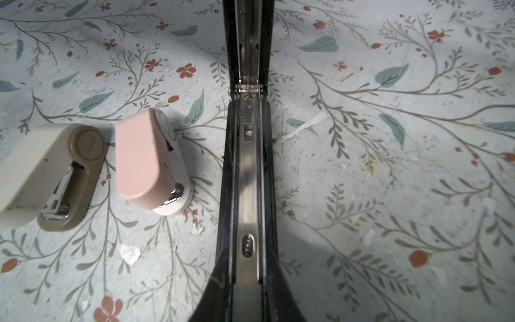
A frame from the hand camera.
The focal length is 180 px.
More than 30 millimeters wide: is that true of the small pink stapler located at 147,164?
yes
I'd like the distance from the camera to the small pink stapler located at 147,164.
9.0 centimeters
